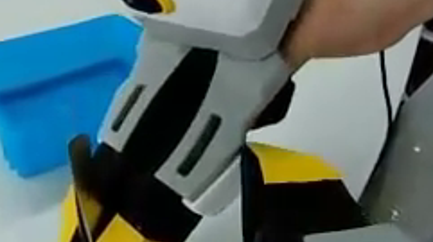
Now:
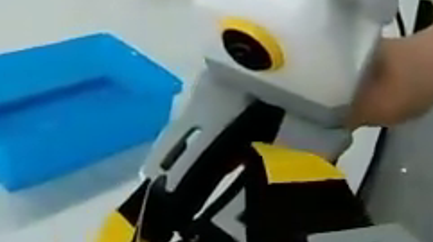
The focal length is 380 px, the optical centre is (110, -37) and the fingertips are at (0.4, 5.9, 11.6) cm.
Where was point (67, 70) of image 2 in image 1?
[80, 53]
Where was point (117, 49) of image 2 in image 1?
[130, 30]
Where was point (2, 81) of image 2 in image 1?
[15, 66]
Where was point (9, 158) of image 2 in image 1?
[23, 144]
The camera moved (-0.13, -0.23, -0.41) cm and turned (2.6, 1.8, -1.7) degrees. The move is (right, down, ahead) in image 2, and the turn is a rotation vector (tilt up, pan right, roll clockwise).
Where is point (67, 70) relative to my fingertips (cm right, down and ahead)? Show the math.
Same point in image 1: (80, 53)
Lens distortion: small
With the camera's turn undone = (80, 53) rotated by (-2.6, -1.8, 1.7) degrees = (65, 71)
Parallax in x = 65 − 67 = -2 px, too small to triangulate
Depth by eye ≈ 36.8 cm
Right of the camera ≈ -4.3 cm
Down from the camera ≈ 10.8 cm
Offset = (right, down, depth) − fingertips = (-4.3, 10.8, 36.8) − (0.4, 5.9, 11.6) = (-4.7, 4.9, 25.2) cm
Is that point where the fingertips would close? no
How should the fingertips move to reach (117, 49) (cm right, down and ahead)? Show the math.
Same point in image 1: (130, 30)
Lens distortion: small
With the camera's turn undone = (130, 30) rotated by (-2.6, -1.8, 1.7) degrees = (116, 48)
Parallax in x = 116 − 117 = -1 px, too small to triangulate
Depth by eye ≈ 37.6 cm
Right of the camera ≈ 0.7 cm
Down from the camera ≈ 8.7 cm
Offset = (right, down, depth) − fingertips = (0.7, 8.7, 37.6) − (0.4, 5.9, 11.6) = (0.3, 2.8, 26.0) cm
Is that point where the fingertips would close? no
